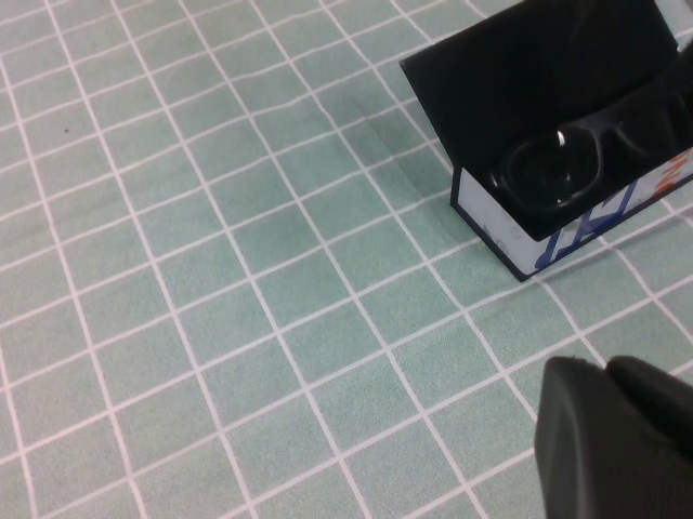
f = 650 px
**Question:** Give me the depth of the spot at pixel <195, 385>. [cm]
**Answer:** 34.2

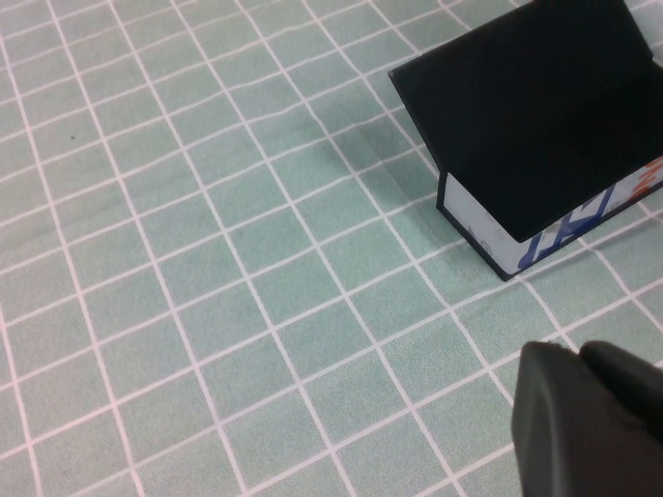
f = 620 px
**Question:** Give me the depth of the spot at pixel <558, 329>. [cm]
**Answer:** 33.7

